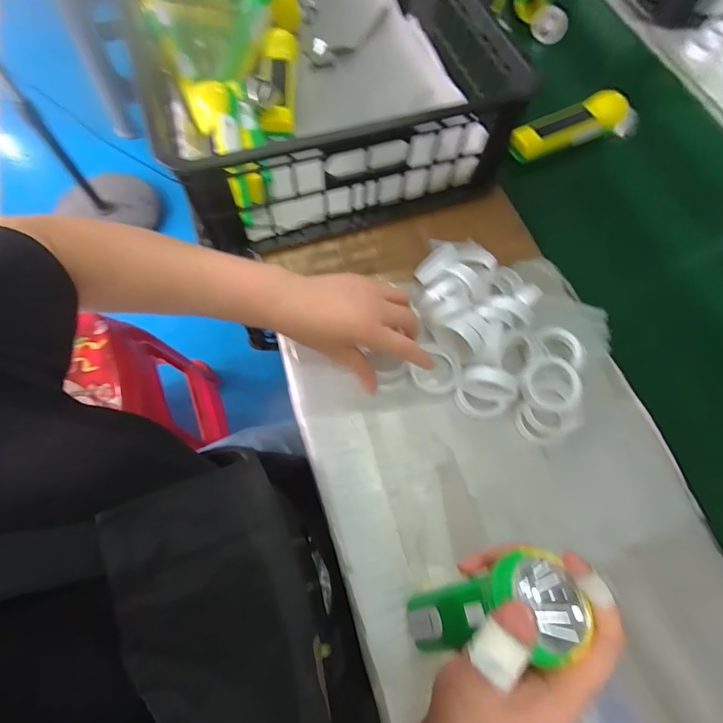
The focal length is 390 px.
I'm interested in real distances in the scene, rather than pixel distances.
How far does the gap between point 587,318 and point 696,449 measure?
0.401 metres

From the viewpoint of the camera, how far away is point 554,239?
1023 millimetres

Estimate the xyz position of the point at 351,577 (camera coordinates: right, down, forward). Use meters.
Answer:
(-0.008, 0.188, 0.340)

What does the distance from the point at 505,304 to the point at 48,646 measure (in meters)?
0.401

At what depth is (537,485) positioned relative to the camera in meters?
0.377

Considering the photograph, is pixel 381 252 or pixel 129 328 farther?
pixel 129 328

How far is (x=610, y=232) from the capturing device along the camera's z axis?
971mm

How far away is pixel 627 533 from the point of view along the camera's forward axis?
1.166 feet

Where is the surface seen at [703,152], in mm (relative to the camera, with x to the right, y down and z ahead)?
(722, -442, 827)

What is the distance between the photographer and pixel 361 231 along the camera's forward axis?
48.6 centimetres

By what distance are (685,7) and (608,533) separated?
894mm

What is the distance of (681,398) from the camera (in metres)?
0.690

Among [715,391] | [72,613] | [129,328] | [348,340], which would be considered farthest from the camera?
[129,328]

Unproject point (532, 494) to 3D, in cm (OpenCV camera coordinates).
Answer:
(16.4, 12.7, 37.4)

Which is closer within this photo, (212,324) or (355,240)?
(355,240)

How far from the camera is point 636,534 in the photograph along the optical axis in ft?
1.166

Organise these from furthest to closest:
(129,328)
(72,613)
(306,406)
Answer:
(129,328) > (306,406) > (72,613)

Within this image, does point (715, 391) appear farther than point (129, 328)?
No

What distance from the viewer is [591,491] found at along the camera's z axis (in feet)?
1.218

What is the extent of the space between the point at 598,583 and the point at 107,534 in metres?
0.248

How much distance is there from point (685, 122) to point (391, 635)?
1093mm

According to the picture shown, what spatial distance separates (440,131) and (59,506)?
1.450 feet

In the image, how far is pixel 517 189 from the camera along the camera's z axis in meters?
1.002
